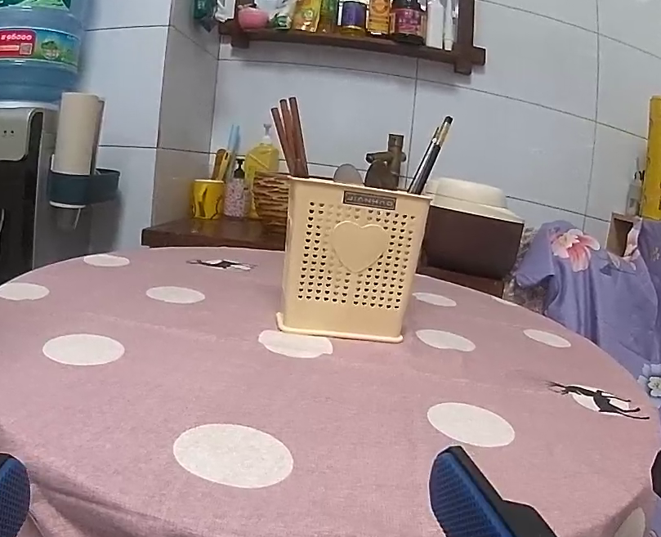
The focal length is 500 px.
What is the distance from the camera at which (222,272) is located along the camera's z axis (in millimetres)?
723

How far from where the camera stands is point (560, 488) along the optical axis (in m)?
0.281

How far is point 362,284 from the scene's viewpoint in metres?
0.502

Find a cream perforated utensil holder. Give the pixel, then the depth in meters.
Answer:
(355, 258), 0.494 meters

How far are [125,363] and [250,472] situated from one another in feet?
0.546

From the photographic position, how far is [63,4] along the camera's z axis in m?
0.851

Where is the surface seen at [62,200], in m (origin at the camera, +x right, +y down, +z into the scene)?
(-0.518, -0.143, 0.877)

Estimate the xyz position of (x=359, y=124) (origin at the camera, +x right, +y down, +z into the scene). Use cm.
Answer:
(9.6, -41.9, 142.9)

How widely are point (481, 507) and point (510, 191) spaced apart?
147.4 cm

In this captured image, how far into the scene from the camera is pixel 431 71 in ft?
4.555

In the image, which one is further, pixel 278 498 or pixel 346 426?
pixel 346 426

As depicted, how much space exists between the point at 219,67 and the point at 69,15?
1.902 ft

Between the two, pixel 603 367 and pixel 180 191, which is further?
pixel 180 191

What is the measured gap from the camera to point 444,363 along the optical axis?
48.1 centimetres

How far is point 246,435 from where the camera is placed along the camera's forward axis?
0.967 ft

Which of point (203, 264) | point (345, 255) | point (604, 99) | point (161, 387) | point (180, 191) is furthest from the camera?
point (604, 99)

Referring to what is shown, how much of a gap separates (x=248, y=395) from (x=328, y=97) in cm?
122.4

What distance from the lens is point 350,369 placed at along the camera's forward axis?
0.428 m

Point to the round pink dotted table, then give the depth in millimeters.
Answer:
(229, 385), 363 millimeters
